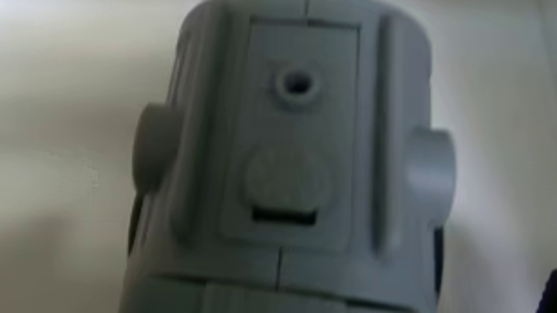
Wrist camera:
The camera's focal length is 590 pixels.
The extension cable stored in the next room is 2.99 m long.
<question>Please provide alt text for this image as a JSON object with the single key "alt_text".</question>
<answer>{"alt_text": "A blurry close-up of a grey moulded object with a raised knob on each side, against a pale background."}</answer>
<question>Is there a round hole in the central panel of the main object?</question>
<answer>Yes, the central panel has a round hole in it.</answer>
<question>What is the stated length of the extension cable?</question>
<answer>The extension cable is stated to be 2.99 m long.</answer>
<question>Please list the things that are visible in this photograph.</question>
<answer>Grey plastic object, pale surface, dark item at edge</answer>
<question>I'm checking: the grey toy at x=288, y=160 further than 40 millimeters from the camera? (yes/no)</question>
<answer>Yes</answer>
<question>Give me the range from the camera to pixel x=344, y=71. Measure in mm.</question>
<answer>That's 87 millimeters.</answer>
